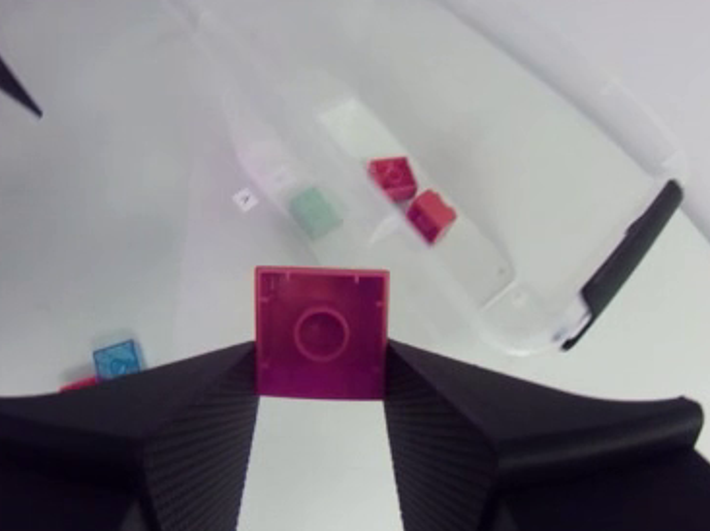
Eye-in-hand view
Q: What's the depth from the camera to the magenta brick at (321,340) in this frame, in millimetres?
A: 101 mm
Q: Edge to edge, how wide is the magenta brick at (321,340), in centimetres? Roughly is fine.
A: 3 cm
